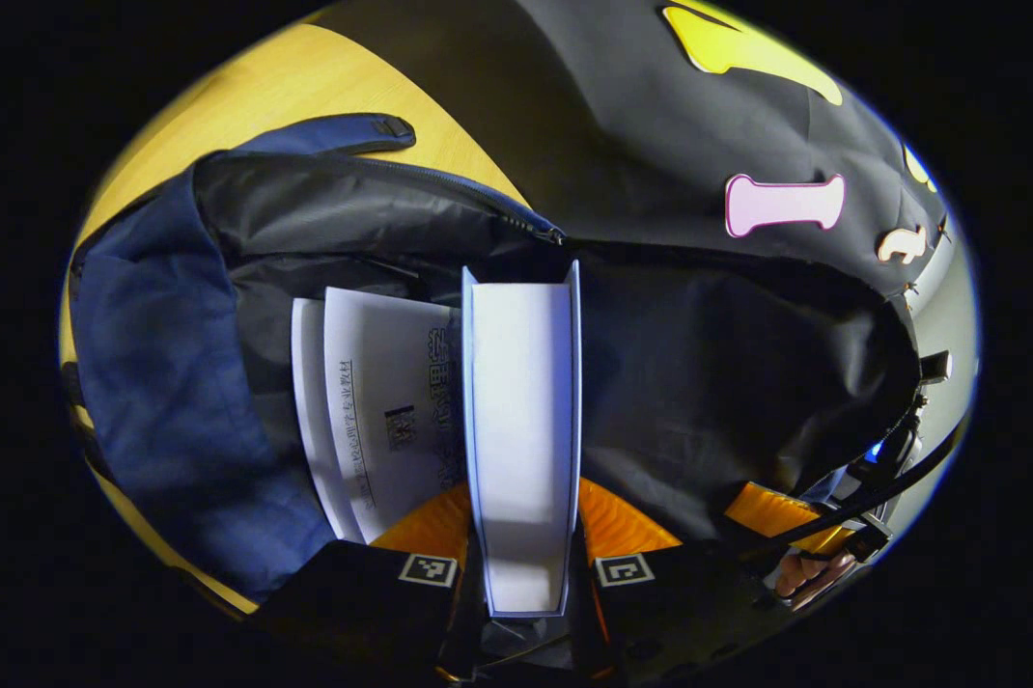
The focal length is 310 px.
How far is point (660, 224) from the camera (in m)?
0.500
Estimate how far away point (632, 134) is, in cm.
28.7
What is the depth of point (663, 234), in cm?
53.2
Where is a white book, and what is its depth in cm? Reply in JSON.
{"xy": [521, 316], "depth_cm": 9.7}
